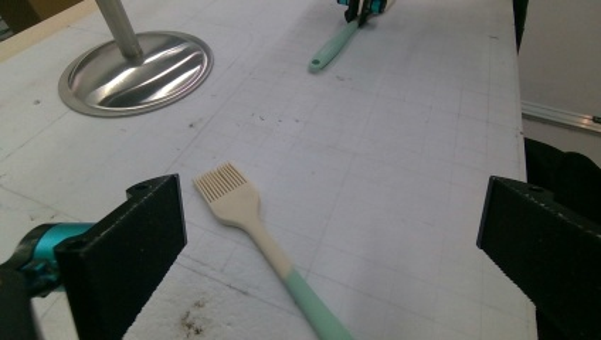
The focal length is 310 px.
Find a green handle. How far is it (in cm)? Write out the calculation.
Position in the image: (326, 325)
Edges: (306, 318), (323, 303)
Size in pixels = sqrt((323 - 306)^2 + (318 - 303)^2) = 23 px
Physical size ≈ 1.2 cm
Distance = focal length * physical size / size in pixels = 310 * 1.2 / 23 = 16.2 cm
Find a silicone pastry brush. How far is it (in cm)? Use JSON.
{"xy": [230, 194], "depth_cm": 21.0}
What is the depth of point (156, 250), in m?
0.080
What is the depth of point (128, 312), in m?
0.068
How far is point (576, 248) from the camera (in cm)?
6.5
